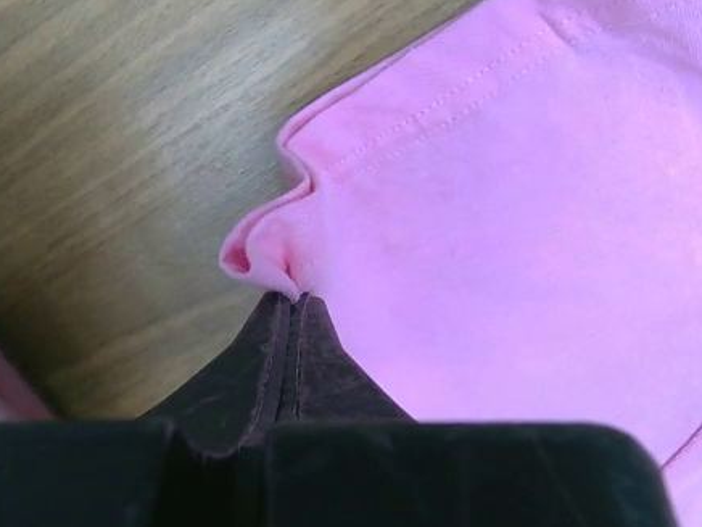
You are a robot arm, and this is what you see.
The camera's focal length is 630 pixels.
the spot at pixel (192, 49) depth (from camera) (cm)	16.5
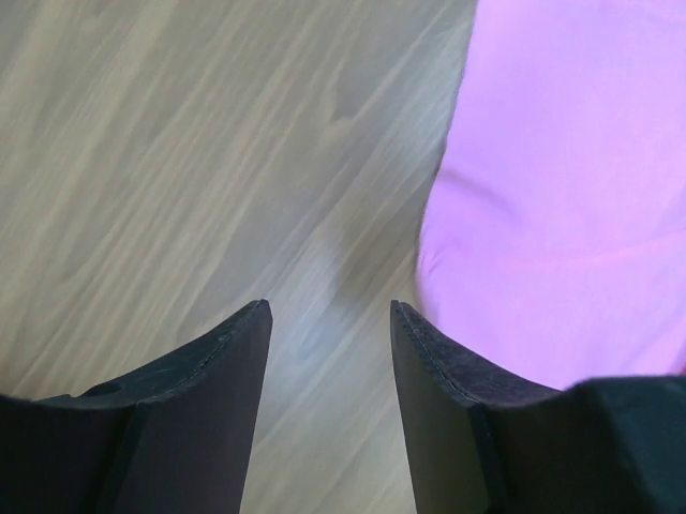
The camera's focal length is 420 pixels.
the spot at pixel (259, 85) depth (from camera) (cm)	26.3
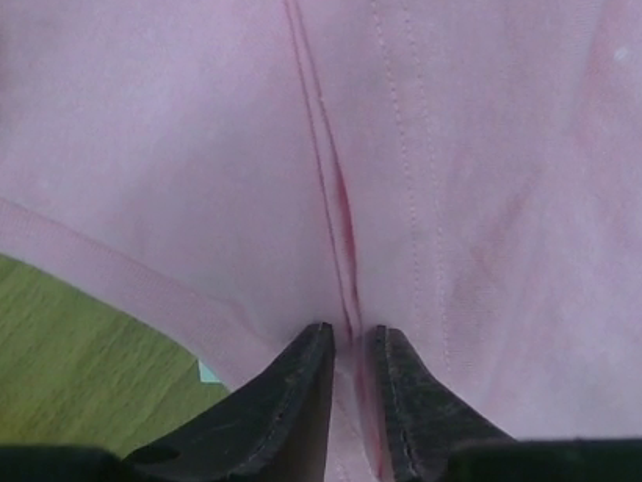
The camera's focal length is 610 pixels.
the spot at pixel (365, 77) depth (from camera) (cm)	13.6
